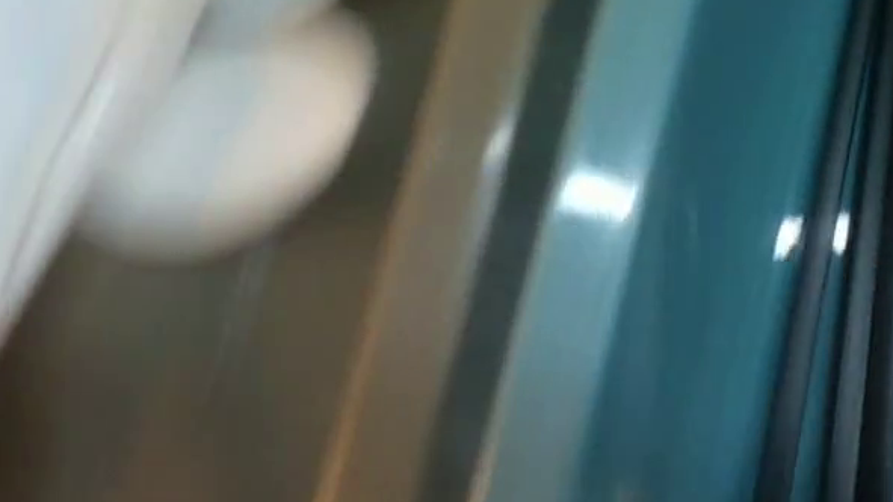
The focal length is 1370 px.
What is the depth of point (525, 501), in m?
0.185
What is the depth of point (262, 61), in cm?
26.7
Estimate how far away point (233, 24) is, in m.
0.267
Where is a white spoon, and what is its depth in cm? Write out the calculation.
Pixel: (237, 148)
Endpoints: (172, 88), (312, 197)
Size in pixels = √((312 − 172)² + (197 − 88)²) = 177 px
True size ≈ 3.5 cm
Distance from the camera = focal length × true size ÷ size in pixels = 1370 × 3.5 ÷ 177 = 27.1 cm
